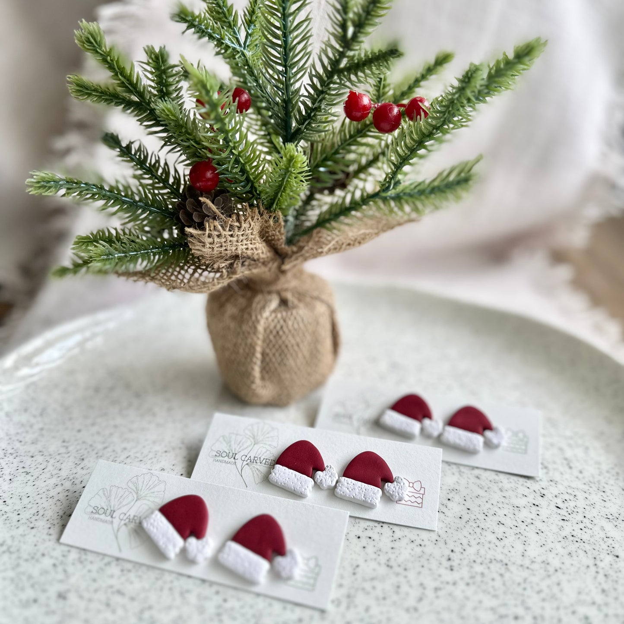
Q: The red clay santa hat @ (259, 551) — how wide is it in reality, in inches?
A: ~0.9 in.
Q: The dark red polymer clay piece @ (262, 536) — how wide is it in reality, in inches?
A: ~0.6 in.
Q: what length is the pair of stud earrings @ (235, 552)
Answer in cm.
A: ~5.1 cm.
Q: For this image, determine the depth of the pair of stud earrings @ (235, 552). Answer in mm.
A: ~284 mm.
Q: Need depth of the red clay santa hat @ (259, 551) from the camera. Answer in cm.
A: ~28.5 cm.
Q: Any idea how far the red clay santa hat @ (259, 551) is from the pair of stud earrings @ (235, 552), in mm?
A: ~8 mm.
